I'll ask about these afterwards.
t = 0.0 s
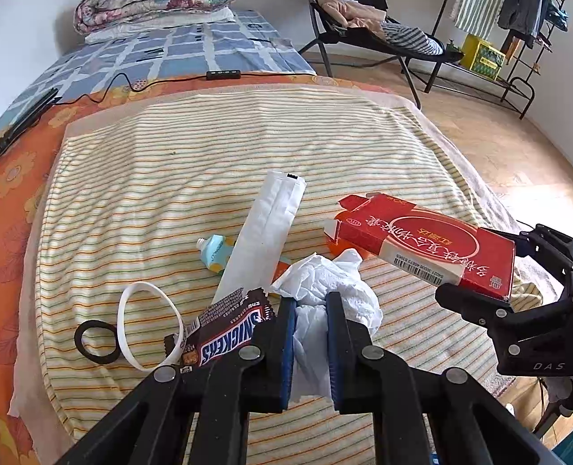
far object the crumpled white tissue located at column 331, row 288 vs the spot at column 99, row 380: the spot at column 99, row 380
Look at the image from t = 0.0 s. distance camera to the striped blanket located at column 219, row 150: 309 millimetres
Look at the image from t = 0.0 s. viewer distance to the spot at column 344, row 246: 208 millimetres
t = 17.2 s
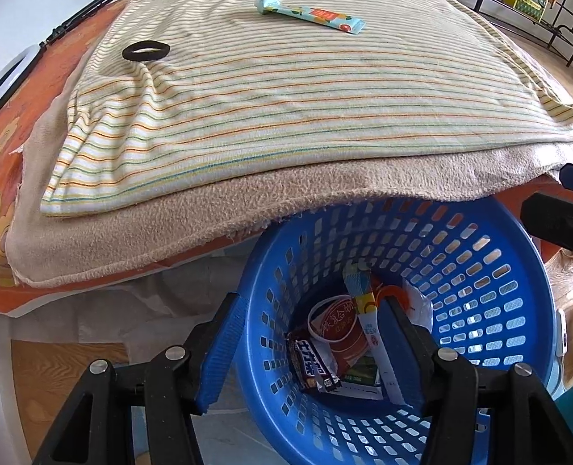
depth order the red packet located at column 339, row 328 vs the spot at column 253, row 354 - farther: the red packet located at column 339, row 328
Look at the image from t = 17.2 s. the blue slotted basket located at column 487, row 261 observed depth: 212 millimetres
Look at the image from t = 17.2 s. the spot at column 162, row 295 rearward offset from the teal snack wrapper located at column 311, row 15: 223 millimetres
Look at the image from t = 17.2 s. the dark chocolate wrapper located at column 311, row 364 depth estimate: 290 millimetres
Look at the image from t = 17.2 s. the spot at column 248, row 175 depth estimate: 122 millimetres
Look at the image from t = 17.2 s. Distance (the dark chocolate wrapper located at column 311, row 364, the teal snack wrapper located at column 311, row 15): 356 millimetres
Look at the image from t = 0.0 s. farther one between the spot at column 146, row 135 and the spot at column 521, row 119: the spot at column 521, row 119
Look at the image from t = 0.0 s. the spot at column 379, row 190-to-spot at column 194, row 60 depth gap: 266 millimetres
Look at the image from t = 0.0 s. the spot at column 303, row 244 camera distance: 249 millimetres
